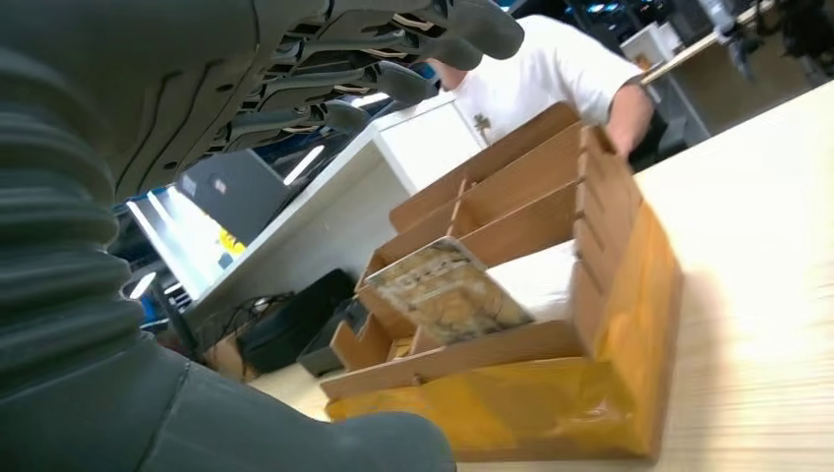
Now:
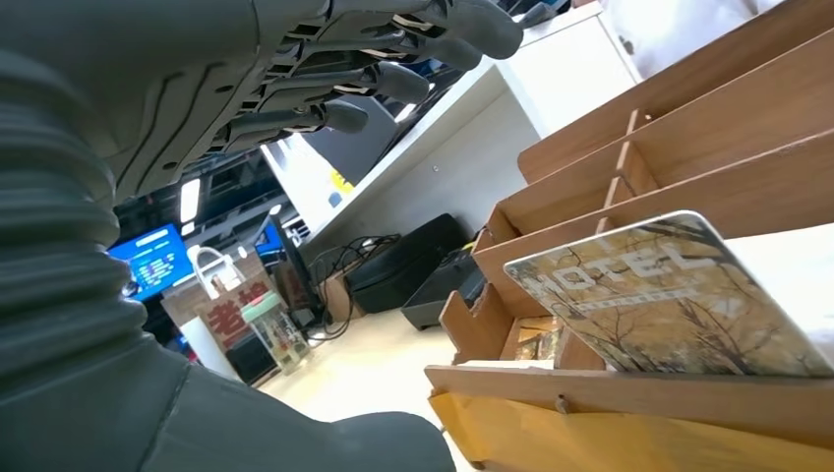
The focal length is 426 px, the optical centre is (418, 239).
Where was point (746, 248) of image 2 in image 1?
[520, 265]
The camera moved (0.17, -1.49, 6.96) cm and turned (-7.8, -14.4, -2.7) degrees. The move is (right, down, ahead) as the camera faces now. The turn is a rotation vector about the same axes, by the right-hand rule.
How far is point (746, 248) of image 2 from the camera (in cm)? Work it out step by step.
Same point in image 1: (520, 265)
Lens distortion: small
Corrected for the turn = (520, 265) rotated by (7.8, 14.4, 2.7) degrees = (643, 214)
Parallax in x = 643 - 746 = -103 px
Pixels from centre = 643 - 418 = 225 px
Depth = (focal length * move right - pixels from centre * move ahead) / parallax = (426 * 0.17 - 225 * 6.96) / (-103) = (72.42 - 1566) / (-103) = -1493.58 / (-103) = 14.5 cm
